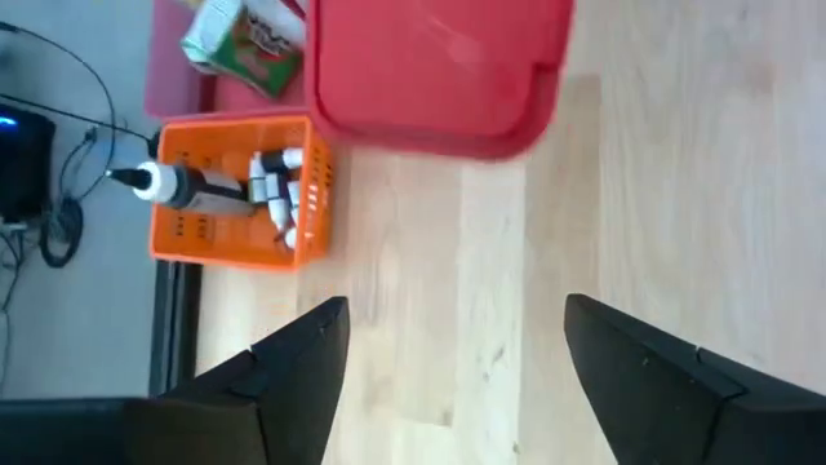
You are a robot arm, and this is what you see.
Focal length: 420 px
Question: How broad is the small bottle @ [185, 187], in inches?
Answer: Roughly 1.2 inches

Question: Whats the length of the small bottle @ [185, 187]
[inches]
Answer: Roughly 4.0 inches

